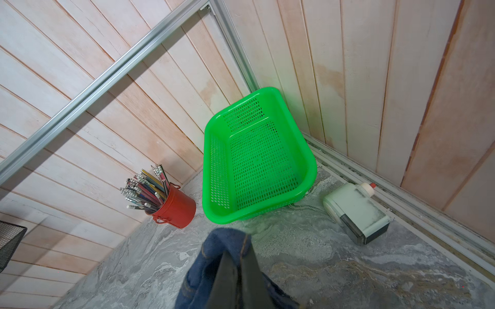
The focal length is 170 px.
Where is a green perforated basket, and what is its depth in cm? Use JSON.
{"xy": [260, 163], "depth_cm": 51.9}
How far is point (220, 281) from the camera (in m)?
0.066
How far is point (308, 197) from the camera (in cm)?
39.9
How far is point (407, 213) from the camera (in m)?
0.316
